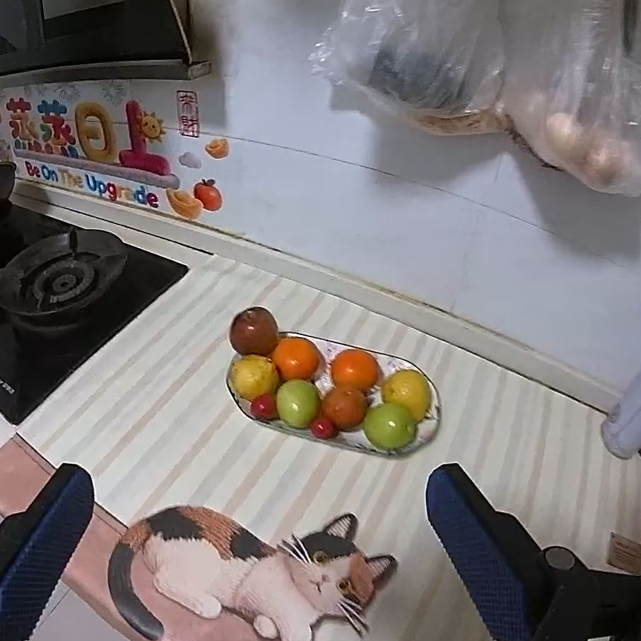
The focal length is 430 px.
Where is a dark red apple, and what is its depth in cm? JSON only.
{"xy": [253, 331], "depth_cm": 54.7}
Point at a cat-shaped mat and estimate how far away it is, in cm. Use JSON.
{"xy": [255, 570], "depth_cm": 41.1}
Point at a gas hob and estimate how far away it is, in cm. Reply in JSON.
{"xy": [43, 295], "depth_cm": 68.5}
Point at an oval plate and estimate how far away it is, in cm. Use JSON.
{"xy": [428, 425], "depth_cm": 50.6}
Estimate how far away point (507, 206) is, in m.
0.462
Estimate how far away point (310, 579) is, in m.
0.402
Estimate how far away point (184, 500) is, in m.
0.467
